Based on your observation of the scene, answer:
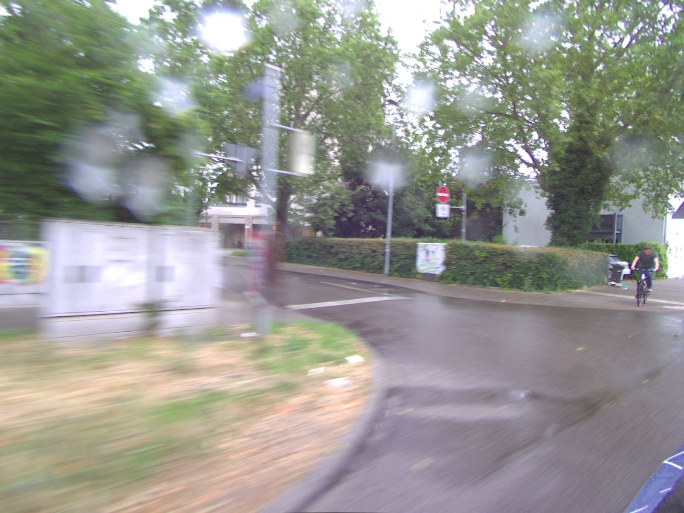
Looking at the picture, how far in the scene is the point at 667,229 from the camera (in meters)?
26.1

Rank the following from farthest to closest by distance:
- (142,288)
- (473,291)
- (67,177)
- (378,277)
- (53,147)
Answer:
(378,277) → (473,291) → (67,177) → (53,147) → (142,288)

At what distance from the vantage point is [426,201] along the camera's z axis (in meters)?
32.6

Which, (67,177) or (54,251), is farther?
(67,177)

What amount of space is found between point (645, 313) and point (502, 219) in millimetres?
26433

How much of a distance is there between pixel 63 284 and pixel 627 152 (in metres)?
19.5

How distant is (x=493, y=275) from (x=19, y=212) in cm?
1323

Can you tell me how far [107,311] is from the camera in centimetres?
519

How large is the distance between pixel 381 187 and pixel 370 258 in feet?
32.1

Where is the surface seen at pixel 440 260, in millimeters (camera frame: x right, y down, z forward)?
(3809, 128, 16403)

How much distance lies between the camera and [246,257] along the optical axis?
28.3m

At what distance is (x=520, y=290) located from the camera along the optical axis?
14.3 m

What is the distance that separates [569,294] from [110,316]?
13.3 metres

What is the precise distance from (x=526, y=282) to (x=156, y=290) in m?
13.1

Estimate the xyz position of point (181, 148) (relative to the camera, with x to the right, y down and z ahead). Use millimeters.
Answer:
(-2993, -1937, 7853)

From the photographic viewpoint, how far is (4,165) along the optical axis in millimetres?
6917

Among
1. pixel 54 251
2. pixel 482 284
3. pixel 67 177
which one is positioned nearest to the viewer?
pixel 54 251

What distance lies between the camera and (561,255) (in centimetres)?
1486

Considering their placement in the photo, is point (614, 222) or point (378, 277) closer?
point (378, 277)

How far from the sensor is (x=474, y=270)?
15.2 m

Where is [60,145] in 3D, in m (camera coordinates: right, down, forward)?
(-4.65, -1.78, 6.95)

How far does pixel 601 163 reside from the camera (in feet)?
58.7

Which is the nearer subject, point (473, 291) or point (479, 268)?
point (473, 291)
